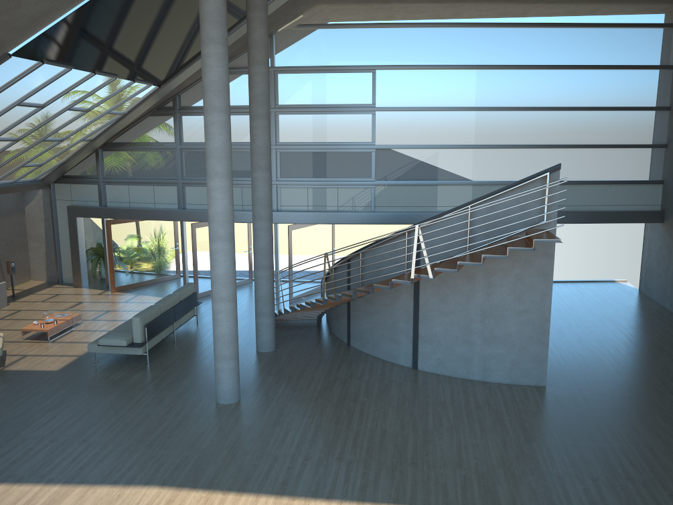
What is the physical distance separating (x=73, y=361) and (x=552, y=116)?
11922 mm

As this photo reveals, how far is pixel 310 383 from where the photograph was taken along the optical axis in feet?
32.7

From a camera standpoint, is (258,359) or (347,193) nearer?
(258,359)

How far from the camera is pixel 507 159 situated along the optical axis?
14.6m

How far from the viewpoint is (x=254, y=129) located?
10683 millimetres

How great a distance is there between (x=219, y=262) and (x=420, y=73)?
7.89 meters

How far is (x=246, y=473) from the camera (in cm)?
726

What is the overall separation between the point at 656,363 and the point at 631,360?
1.38 ft

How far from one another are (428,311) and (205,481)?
477 cm

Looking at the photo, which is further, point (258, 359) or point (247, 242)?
point (247, 242)

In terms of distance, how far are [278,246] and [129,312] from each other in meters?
3.91

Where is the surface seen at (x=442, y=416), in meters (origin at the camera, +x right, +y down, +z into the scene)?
(1.55, 2.41, 8.72)

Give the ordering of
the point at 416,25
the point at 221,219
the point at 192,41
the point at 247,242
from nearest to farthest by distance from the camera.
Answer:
1. the point at 221,219
2. the point at 192,41
3. the point at 416,25
4. the point at 247,242

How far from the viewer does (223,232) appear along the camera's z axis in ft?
28.5

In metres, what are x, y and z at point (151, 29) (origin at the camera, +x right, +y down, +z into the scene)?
(-3.22, -3.86, 10.30)

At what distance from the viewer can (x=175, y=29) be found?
10816 mm

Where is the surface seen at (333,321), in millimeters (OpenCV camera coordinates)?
(-56, 1454, 12462)

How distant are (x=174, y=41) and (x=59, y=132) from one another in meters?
3.67

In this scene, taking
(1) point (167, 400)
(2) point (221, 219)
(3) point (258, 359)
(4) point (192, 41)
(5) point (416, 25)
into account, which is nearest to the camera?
(2) point (221, 219)

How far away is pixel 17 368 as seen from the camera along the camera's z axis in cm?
1069

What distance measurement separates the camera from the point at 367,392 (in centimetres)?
957

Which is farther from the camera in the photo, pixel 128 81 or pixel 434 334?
pixel 128 81

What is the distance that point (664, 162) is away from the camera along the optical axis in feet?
48.2
